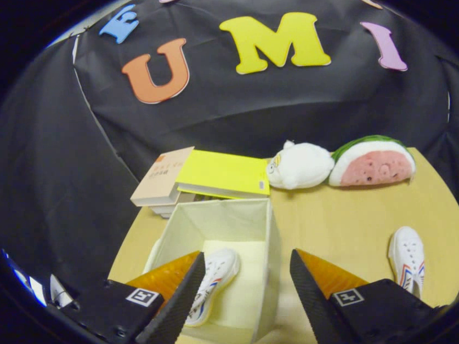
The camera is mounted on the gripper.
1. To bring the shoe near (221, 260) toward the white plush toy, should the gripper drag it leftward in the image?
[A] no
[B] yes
A
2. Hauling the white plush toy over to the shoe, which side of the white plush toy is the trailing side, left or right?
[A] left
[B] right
B
